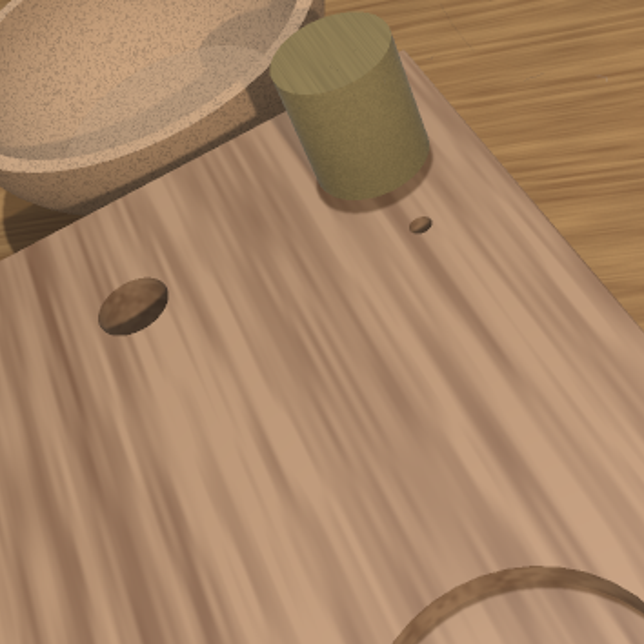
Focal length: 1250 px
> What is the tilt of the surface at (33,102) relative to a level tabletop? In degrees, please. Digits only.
56
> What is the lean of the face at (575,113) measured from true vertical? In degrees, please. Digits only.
90
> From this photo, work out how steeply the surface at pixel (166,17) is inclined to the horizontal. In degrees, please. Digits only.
52
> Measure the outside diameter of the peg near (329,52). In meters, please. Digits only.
0.028
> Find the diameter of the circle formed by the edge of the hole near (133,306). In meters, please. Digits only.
0.018
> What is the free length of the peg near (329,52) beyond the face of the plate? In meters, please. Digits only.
0.032
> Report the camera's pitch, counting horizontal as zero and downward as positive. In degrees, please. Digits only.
44
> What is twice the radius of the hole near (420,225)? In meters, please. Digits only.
0.005
